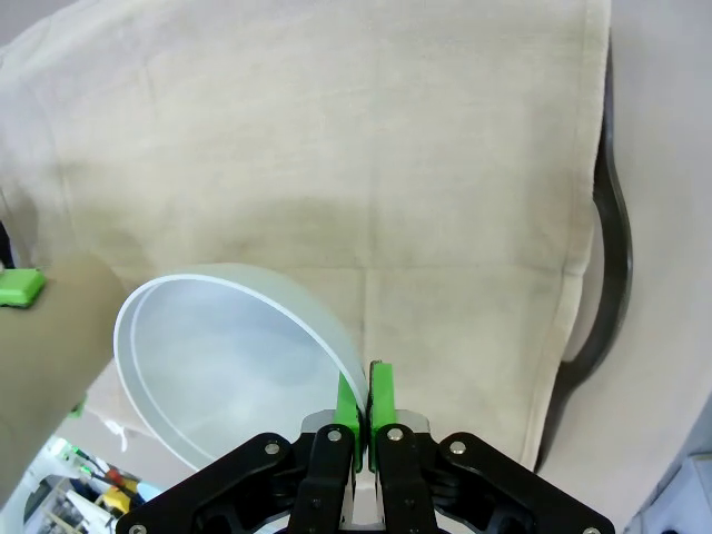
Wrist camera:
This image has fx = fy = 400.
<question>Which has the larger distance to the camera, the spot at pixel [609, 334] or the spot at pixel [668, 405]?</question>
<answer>The spot at pixel [668, 405] is the farther one.</answer>
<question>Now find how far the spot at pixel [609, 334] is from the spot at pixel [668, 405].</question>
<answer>~12 cm</answer>
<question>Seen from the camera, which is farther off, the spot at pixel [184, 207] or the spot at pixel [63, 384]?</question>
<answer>The spot at pixel [184, 207] is farther.</answer>
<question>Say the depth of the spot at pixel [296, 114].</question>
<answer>17 cm.</answer>
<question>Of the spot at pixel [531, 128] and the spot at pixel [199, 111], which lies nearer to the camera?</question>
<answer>The spot at pixel [531, 128], it seems.</answer>
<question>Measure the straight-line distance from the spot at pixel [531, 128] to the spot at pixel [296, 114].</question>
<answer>I get 10 cm.</answer>
